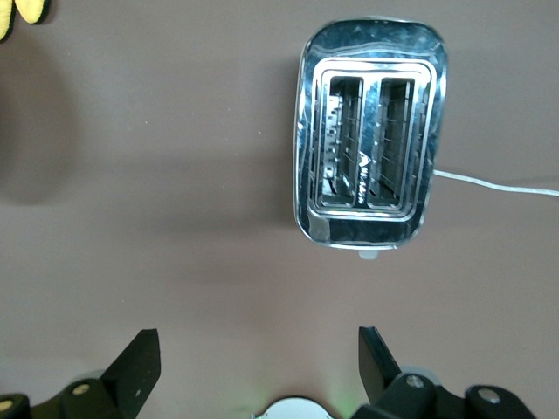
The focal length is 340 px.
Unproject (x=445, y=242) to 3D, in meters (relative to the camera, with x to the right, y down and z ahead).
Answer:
(0.281, 0.054, 0.575)

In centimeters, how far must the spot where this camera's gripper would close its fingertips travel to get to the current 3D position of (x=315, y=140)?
24.9

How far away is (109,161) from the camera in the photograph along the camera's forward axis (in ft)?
1.881

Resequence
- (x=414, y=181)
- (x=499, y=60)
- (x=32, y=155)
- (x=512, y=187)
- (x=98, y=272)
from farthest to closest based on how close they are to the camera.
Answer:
(x=98, y=272) > (x=32, y=155) > (x=512, y=187) > (x=499, y=60) > (x=414, y=181)

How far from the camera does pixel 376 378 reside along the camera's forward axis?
119 millimetres

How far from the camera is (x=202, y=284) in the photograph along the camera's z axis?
62.7 cm

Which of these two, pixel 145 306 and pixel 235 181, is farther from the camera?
pixel 145 306

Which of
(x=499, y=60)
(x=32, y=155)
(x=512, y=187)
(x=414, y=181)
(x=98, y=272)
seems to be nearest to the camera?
(x=414, y=181)

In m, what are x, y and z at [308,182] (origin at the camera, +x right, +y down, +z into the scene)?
(0.030, -0.032, 0.376)

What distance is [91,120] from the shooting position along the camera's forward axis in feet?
1.825

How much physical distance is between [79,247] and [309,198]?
0.480 m

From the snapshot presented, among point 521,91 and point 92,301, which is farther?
point 92,301

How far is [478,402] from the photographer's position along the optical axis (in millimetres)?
92

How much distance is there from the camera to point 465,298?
0.601 meters

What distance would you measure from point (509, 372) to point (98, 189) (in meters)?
0.831

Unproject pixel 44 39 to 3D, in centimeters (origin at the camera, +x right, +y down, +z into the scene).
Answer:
(-37.4, -27.0, 52.8)

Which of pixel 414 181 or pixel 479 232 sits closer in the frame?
pixel 414 181

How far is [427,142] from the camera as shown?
0.358 m

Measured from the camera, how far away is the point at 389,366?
11.4 centimetres

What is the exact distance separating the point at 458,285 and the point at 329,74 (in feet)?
1.486

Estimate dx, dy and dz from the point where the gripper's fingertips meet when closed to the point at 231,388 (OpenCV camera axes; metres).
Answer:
(-0.091, 0.306, 0.526)

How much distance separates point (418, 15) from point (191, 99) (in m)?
0.361

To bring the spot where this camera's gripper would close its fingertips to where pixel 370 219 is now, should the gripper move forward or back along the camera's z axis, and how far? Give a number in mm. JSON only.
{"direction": "forward", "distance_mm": 220}

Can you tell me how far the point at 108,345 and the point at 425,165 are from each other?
0.677 m

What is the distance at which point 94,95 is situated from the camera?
0.545 m

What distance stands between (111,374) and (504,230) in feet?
2.042

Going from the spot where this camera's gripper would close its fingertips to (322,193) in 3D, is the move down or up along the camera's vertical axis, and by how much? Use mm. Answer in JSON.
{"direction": "up", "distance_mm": 80}
